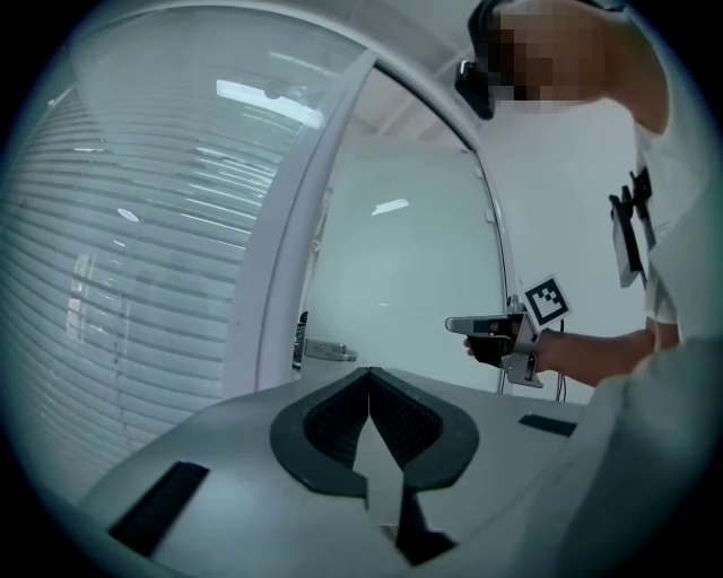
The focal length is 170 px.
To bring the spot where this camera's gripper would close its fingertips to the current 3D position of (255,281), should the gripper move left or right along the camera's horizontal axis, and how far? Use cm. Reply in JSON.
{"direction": "left", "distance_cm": 15.8}

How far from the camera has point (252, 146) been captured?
0.22m

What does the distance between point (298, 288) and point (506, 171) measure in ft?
5.20

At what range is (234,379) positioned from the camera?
0.19m

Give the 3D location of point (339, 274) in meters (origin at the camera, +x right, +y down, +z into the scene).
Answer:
(-0.102, -0.050, 0.719)

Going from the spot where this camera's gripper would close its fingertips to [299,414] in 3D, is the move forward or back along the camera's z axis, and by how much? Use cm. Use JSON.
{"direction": "back", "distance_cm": 5.2}

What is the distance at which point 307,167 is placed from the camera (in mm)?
268

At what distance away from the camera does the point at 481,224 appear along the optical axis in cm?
75.5

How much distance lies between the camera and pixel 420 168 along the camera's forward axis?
2.663ft

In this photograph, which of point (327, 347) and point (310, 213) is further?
point (327, 347)

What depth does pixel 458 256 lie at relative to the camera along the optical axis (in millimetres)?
685

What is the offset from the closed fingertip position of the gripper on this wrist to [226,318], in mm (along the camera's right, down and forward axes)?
(-192, -10, 81)

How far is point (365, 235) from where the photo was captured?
74.6cm

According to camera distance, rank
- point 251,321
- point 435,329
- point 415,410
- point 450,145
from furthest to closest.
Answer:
point 450,145, point 435,329, point 251,321, point 415,410

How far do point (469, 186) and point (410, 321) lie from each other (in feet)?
2.73

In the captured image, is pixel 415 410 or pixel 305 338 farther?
pixel 305 338

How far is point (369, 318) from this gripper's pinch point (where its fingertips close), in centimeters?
56.8

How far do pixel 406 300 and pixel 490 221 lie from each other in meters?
0.68

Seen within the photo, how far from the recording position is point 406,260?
70.5 centimetres

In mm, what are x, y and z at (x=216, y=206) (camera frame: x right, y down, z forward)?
(-216, -119, 191)

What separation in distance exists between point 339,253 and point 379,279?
21.0 cm

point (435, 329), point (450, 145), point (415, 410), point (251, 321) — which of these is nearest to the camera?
point (415, 410)

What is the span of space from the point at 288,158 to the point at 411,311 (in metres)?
0.61

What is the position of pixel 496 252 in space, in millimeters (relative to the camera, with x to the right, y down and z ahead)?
(686, -177, 740)

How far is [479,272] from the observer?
2.207ft

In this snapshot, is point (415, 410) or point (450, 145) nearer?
point (415, 410)

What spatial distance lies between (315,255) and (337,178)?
467 millimetres
